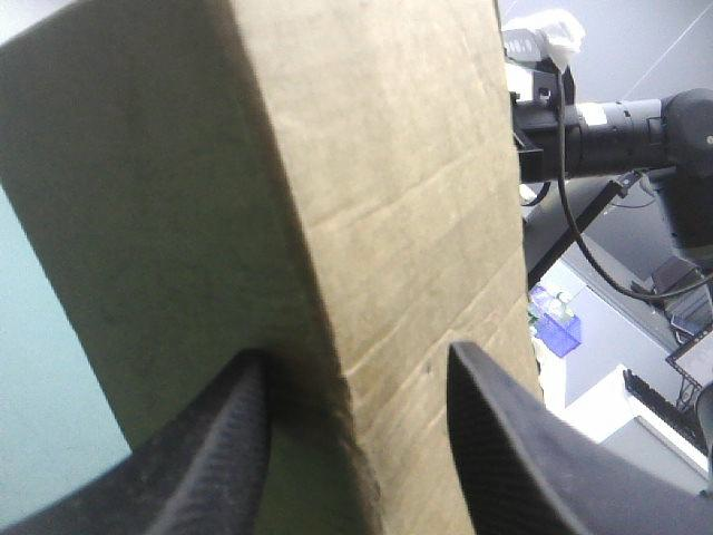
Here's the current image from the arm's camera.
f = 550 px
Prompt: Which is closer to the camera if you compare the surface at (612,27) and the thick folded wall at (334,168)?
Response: Should be the thick folded wall at (334,168).

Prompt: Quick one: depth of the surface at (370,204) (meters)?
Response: Estimated at 0.122 m.

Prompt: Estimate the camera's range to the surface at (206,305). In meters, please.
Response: 0.119 m or so.

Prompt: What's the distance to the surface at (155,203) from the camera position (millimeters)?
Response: The depth is 115 mm.

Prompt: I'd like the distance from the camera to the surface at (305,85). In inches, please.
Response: Depth: 4.1 in.

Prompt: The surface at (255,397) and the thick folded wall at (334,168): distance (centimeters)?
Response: About 4.7 cm, straight-line.

